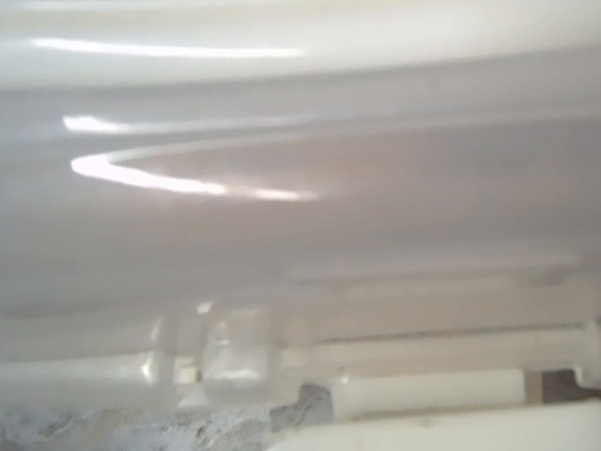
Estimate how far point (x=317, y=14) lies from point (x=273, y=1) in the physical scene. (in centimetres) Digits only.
0.5

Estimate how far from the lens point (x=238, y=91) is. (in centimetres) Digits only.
5.7

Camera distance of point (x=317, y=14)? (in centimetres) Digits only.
5.1

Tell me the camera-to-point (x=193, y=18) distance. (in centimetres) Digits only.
5.5

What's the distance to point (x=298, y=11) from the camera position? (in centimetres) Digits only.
5.2

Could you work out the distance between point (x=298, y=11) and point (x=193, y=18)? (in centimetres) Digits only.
1.1

